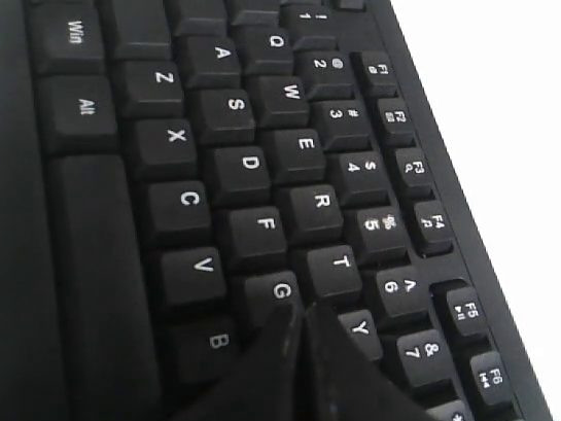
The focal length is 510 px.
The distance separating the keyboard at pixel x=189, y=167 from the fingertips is 6 centimetres.
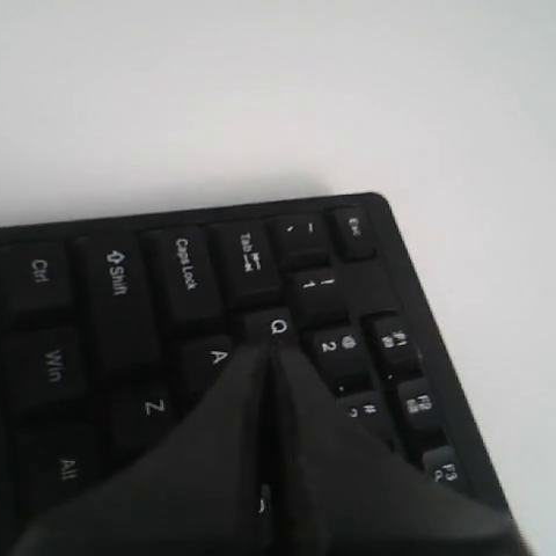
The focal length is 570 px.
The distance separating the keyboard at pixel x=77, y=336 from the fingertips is 5 centimetres.
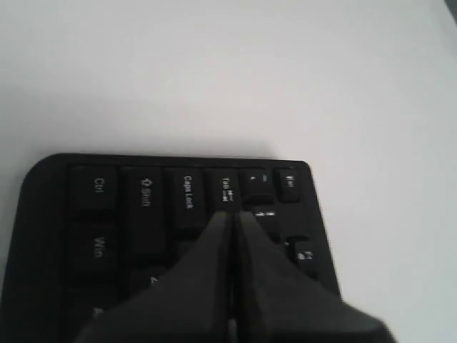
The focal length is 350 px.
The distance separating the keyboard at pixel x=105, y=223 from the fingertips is 5 centimetres.
